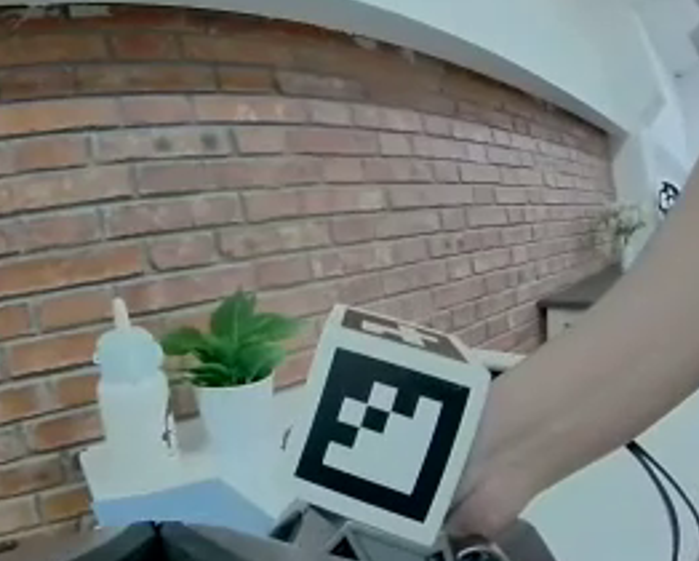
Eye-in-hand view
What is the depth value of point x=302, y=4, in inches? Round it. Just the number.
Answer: 28
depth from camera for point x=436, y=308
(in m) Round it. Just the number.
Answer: 1.07
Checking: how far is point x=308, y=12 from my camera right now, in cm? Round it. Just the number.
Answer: 74
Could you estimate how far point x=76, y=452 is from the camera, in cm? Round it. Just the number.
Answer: 46
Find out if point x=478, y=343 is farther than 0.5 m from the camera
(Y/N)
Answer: Y.
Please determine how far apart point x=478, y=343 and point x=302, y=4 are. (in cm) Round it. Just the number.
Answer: 95
